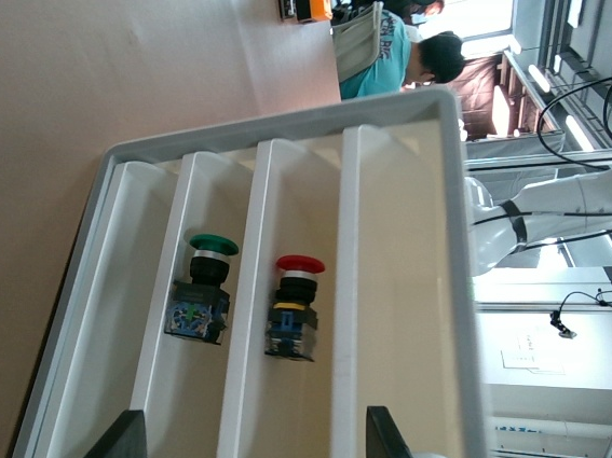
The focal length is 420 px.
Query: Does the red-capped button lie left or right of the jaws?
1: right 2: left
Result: 1
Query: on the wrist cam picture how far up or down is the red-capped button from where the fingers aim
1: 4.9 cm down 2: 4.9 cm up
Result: 2
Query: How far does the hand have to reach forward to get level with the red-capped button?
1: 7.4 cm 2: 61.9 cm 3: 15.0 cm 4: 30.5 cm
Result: 3
